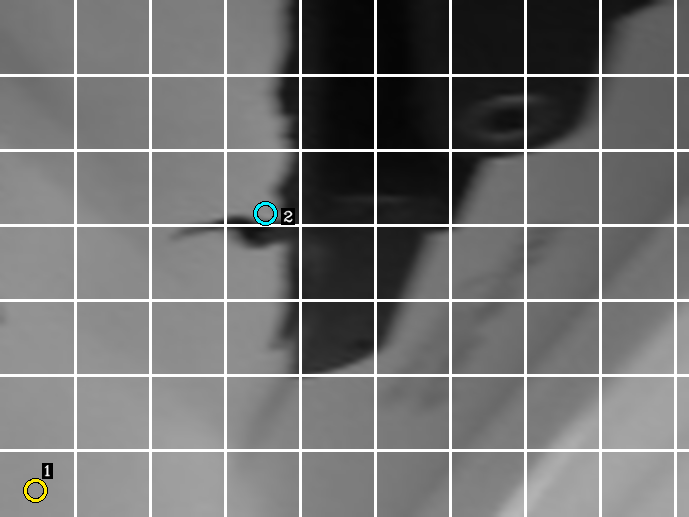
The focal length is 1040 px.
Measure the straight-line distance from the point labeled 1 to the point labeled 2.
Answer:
About 5.7cm, straight-line.
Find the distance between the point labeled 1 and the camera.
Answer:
About 15.9cm.
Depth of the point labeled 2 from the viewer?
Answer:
I'd estimate 15.3cm.
